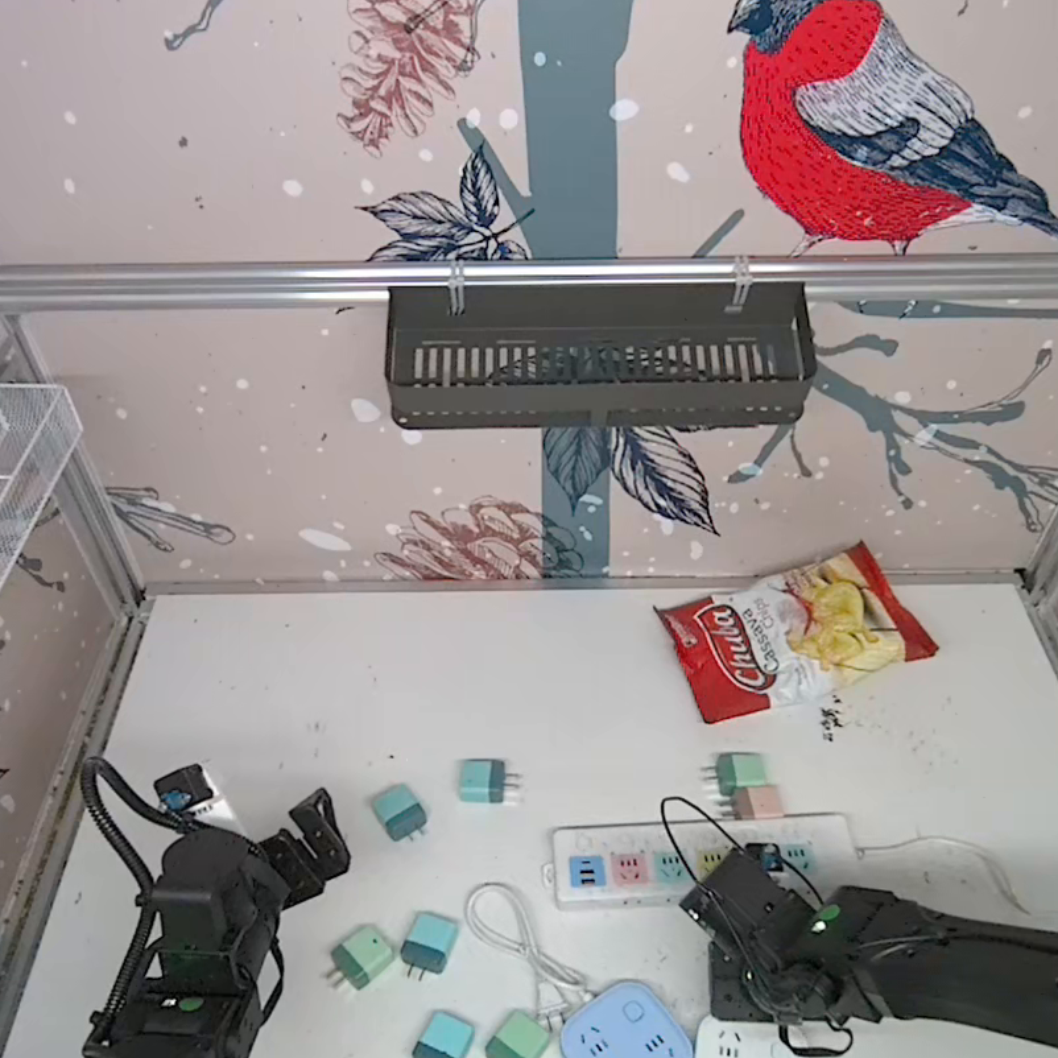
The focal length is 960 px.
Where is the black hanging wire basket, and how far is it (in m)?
(459, 358), 0.956 m
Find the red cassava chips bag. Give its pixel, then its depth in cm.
(775, 640), 112.2 cm
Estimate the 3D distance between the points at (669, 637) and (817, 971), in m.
0.58
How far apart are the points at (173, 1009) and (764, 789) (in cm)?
63.2
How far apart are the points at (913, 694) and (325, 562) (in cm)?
74.7
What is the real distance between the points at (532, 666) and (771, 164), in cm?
58.0
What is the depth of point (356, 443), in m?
1.12
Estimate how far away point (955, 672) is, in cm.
114.6
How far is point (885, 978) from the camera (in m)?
0.59
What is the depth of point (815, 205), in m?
0.92
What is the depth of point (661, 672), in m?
1.14
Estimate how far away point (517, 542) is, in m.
1.24
